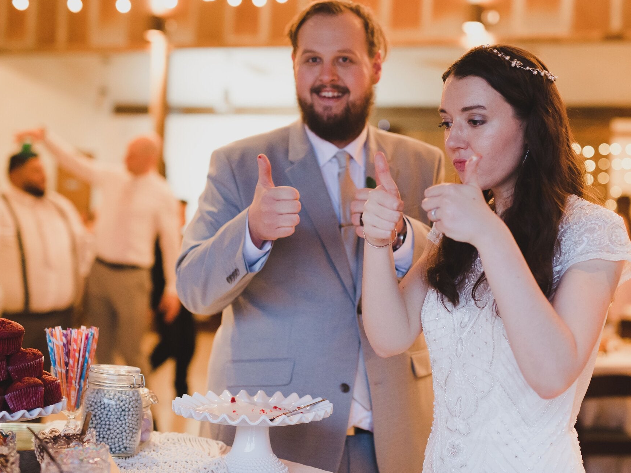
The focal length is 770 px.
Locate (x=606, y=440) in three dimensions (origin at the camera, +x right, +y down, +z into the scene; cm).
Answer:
(126, 88, 326)

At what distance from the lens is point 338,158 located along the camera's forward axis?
210cm

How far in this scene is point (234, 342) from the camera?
1.97 meters

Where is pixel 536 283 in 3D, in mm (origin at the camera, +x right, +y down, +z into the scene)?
(396, 84, 1350)

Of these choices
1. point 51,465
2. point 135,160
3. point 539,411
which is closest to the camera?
point 51,465

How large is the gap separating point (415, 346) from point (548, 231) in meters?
0.73

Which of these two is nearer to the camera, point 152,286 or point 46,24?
point 152,286

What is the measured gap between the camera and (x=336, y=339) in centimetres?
192

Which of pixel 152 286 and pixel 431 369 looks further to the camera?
pixel 152 286

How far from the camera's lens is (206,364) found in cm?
781

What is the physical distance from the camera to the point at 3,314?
177 inches

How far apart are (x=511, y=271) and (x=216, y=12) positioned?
232 inches

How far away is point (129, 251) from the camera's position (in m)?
4.89

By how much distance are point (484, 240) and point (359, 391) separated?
820mm

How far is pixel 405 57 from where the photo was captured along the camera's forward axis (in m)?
7.09

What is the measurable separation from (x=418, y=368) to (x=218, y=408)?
2.25 feet

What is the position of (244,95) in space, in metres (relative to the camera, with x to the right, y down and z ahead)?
(-0.70, -1.39, 7.60)

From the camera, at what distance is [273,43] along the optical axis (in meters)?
6.51

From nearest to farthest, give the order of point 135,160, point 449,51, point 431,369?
point 431,369
point 135,160
point 449,51

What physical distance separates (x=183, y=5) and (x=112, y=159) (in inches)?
97.8

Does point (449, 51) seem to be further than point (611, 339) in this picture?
Yes

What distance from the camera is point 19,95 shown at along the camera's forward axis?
758cm

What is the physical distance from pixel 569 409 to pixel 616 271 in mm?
272
